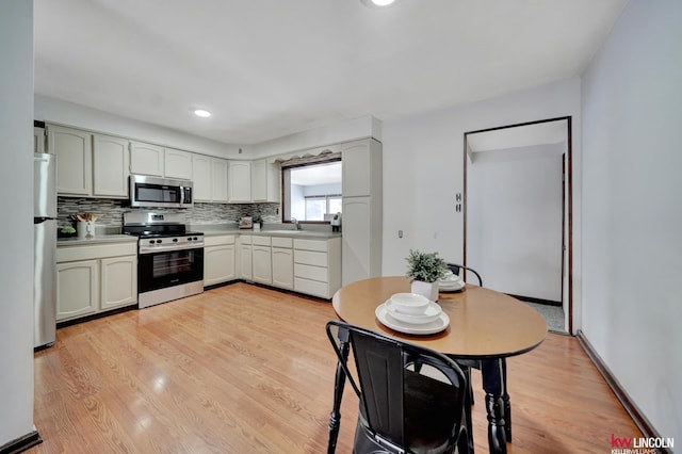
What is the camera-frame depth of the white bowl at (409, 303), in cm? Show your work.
Edges: (389, 298), (428, 307)
Physical size across the line of sight ≈ 16.0 cm
Size in the image = √((428 − 389)² + (307 − 298)²) = 40 px
Focal length ≈ 260 px
Distance from the camera = focal length × physical size / size in the image = 260 × 16.0 / 40 = 104.0 cm
